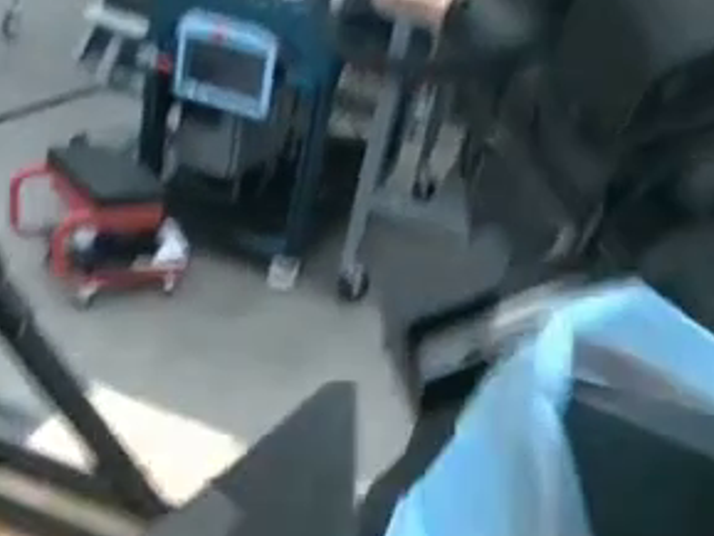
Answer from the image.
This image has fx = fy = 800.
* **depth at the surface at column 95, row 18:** 2.8 metres
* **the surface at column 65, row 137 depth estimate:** 3.3 metres
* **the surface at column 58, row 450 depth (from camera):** 0.7 metres
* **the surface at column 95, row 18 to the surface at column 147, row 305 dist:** 1.1 metres
